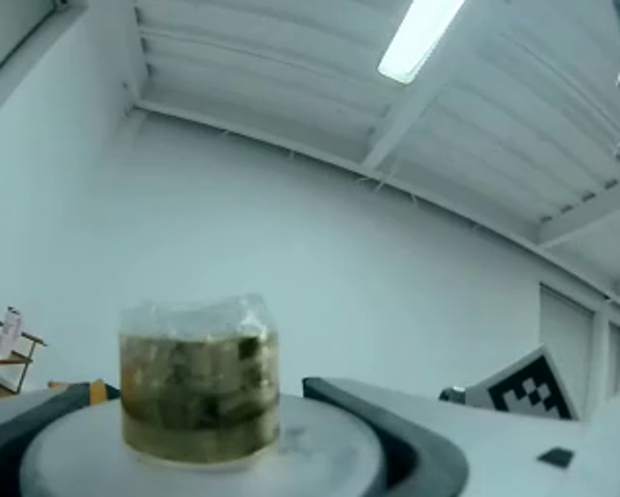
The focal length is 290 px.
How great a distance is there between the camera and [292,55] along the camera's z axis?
186.0 cm

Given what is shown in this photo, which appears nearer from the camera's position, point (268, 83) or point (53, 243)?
point (53, 243)

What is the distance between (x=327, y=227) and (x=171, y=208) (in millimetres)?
1294

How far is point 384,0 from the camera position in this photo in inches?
56.43

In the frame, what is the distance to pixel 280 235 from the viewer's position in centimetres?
236.0

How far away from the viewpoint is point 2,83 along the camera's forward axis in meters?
0.796

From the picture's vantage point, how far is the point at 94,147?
5.743ft

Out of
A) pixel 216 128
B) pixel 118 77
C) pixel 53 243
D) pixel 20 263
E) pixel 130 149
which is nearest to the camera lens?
pixel 20 263

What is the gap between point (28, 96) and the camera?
92.6 centimetres

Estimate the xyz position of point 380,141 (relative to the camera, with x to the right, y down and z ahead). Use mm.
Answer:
(561, -795, 2265)

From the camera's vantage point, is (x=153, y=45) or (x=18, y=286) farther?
(x=153, y=45)

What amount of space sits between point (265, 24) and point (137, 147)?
144.5 centimetres

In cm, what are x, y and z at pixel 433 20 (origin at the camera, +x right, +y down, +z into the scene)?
(61.2, -96.2, 114.2)

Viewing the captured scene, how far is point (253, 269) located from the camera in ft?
7.236

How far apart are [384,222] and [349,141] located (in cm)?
76.6

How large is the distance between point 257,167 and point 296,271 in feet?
3.091

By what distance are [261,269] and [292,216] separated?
0.524 metres

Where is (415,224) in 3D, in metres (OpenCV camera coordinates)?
(0.990, -0.220, 2.868)

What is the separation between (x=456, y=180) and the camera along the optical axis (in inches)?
114.45

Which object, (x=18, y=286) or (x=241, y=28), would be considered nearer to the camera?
(x=18, y=286)

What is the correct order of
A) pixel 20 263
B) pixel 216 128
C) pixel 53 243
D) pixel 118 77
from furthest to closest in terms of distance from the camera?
pixel 216 128 → pixel 118 77 → pixel 53 243 → pixel 20 263

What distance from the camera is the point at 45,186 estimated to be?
1.302 metres

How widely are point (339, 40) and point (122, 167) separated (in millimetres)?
1906
